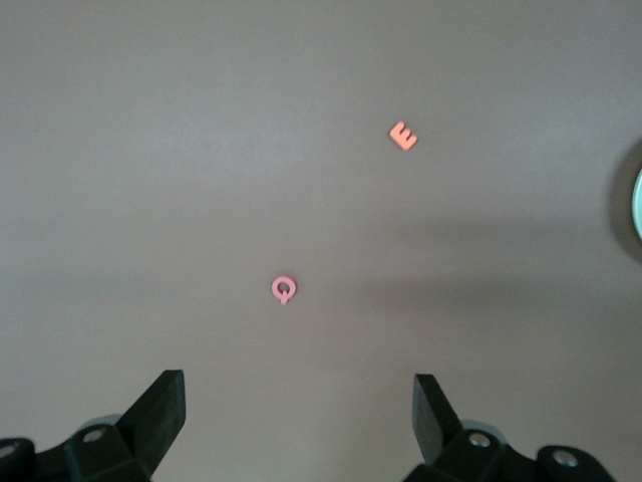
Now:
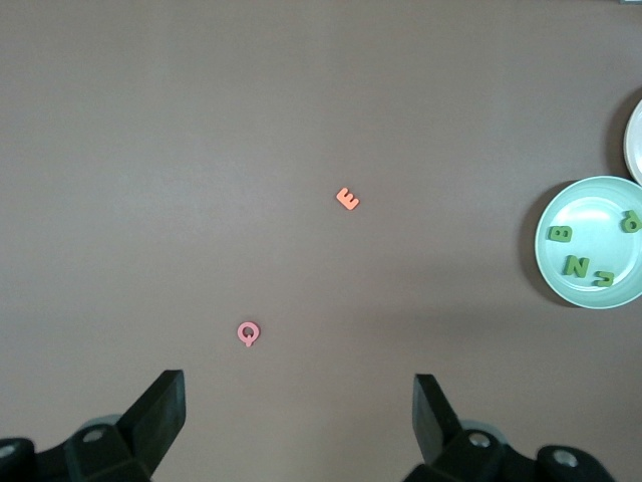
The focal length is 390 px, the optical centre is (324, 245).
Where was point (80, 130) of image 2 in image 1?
[93, 50]
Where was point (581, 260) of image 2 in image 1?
out of view
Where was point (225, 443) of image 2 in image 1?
[257, 404]
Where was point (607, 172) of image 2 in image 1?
out of view
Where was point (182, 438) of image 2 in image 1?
[211, 396]
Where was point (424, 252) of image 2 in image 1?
[492, 203]
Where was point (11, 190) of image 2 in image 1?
[21, 121]
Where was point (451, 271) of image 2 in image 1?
[523, 226]
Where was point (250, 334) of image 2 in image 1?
[285, 290]
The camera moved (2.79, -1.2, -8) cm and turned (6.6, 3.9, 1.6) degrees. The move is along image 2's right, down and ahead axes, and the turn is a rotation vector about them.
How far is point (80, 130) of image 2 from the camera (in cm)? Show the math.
Same point in image 1: (93, 50)
Lens distortion: small
Corrected for the turn = (93, 50) rotated by (-6.6, -3.9, -1.6) degrees = (63, 103)
Parallax in y = 103 − 130 = -27 px
Pixels from centre = 103 − 245 = -142 px
Depth = (focal length × move down − pixels from centre × move ahead) ÷ parallax = (390 × (-1.2) − (-142) × (-8)) ÷ (-27) = (-468 − 1136) ÷ (-27) = -1604 ÷ (-27) = 59.4 cm
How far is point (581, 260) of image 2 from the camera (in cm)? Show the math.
Same point in image 1: out of view, so can't triangulate
Depth by eye ≈ 59.2 cm
